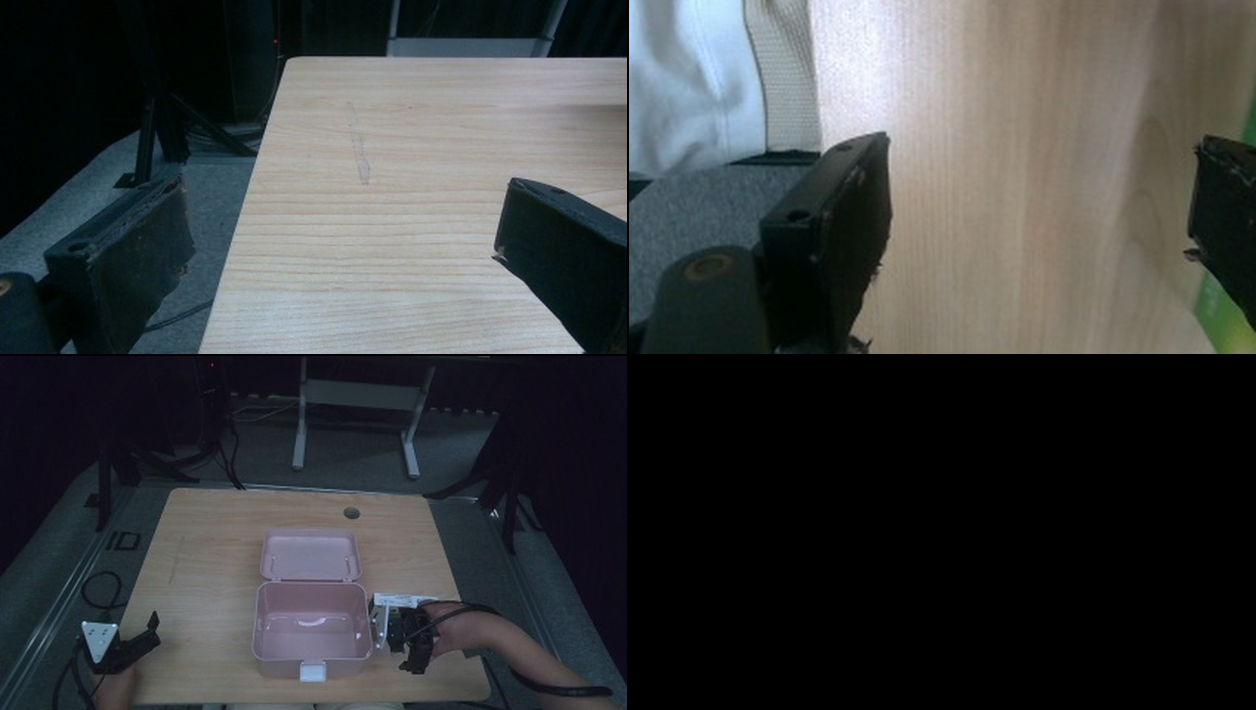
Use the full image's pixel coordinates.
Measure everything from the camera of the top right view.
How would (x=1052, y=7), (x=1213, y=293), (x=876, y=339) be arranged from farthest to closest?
(x=876, y=339)
(x=1213, y=293)
(x=1052, y=7)

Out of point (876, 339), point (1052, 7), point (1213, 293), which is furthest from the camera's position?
point (876, 339)

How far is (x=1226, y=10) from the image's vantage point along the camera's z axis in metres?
0.153

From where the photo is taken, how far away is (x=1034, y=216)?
0.191 m

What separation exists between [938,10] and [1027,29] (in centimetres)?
3.2

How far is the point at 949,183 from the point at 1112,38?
0.081 metres

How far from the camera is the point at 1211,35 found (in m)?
0.157

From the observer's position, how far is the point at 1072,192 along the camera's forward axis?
18.6 centimetres

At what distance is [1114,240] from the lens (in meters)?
0.193

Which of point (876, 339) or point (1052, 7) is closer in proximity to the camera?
point (1052, 7)

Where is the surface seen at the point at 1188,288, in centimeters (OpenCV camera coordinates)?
(10.7, 4.9, 20.0)

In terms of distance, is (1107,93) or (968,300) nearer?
(1107,93)

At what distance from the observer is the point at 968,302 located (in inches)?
8.30

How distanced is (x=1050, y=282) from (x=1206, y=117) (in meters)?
0.092

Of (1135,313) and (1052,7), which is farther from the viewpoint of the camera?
(1135,313)

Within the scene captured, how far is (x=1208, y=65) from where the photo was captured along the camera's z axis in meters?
0.161

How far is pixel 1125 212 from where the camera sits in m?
0.187

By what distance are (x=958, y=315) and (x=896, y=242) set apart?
4.4cm

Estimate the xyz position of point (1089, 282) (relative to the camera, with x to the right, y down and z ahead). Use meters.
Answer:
(0.063, 0.045, 0.202)

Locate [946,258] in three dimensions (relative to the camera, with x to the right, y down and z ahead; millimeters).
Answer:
(2, 34, 202)

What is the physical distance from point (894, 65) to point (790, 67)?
7.4 centimetres

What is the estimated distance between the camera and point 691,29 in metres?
0.208

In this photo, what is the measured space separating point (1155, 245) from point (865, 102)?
0.130 metres
